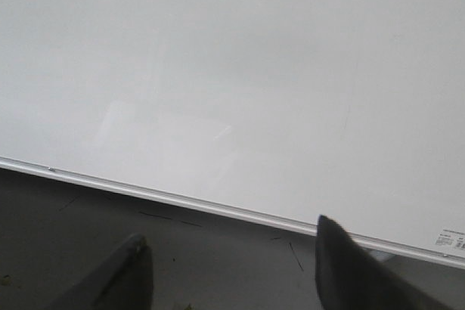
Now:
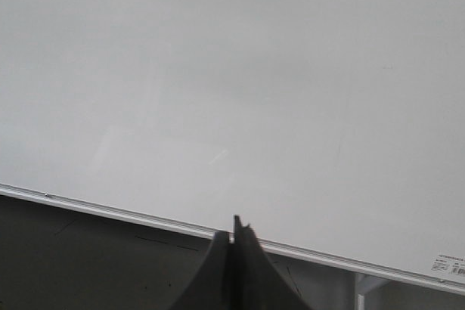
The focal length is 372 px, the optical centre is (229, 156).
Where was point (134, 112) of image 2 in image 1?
[136, 84]
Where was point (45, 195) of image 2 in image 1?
[48, 169]
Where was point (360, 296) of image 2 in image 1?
hidden
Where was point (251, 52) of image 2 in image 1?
[256, 20]
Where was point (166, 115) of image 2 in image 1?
[169, 87]
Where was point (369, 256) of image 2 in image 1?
[373, 231]
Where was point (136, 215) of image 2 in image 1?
[139, 189]
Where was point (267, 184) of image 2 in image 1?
[271, 158]
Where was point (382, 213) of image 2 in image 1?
[387, 188]
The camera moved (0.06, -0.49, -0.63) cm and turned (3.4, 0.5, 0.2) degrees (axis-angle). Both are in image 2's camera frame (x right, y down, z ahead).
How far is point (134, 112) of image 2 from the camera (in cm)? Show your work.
In image 1: (136, 84)
Lens distortion: small
With the camera's turn undone = (136, 84) rotated by (-3.4, -0.5, -0.2) degrees = (133, 107)
Shift in y = 107 - 112 = -5 px, too small to triangulate
Depth by eye ≈ 42.4 cm
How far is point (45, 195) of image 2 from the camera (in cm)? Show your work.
In image 1: (48, 169)
Lens distortion: small
With the camera's turn undone = (48, 169) rotated by (-3.4, -0.5, -0.2) degrees = (43, 192)
Shift in y = 192 - 195 = -3 px, too small to triangulate
Depth by eye ≈ 50.5 cm
